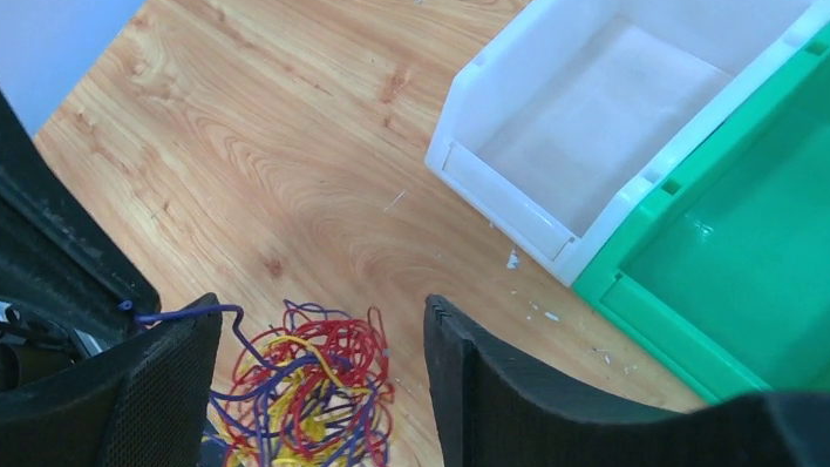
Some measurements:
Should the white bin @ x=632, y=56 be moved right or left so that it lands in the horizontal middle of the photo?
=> Left
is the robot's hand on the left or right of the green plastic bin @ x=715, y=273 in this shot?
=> Left
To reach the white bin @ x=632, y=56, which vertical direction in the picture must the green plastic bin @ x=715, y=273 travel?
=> Up
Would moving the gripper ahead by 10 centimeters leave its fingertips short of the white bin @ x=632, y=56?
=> Yes
